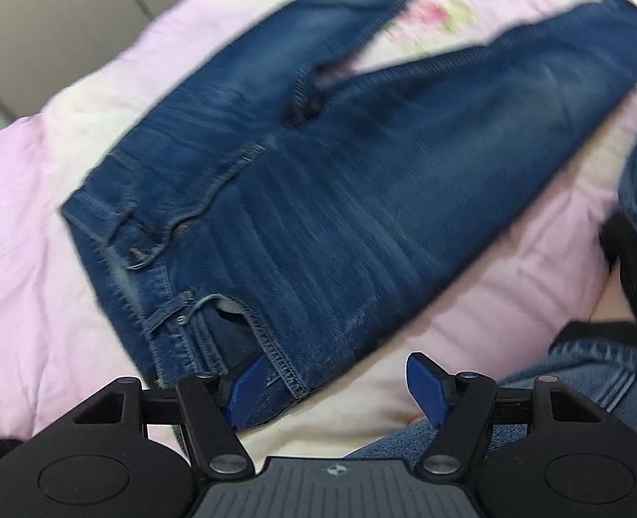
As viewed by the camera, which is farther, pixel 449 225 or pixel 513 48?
pixel 513 48

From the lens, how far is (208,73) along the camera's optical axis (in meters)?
0.474

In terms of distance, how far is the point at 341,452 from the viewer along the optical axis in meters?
0.250

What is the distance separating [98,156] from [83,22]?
1.388m

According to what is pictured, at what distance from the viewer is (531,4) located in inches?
17.12

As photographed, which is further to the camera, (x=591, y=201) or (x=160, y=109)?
(x=160, y=109)

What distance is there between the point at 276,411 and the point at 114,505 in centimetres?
23.1

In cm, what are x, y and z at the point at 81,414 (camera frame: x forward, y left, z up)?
(7.2, 6.1, -3.8)

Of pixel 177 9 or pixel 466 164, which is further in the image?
pixel 177 9

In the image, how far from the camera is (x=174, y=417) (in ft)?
0.285

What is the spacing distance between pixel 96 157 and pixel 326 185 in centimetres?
37.5

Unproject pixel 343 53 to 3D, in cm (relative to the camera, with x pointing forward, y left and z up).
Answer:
(42.6, -3.0, 27.1)

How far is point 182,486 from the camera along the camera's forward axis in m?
0.051

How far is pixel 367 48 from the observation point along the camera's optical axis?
0.425 metres

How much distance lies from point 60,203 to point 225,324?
0.359 meters

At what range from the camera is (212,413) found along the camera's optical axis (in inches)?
3.09

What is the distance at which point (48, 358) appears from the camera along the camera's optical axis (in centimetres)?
31.4
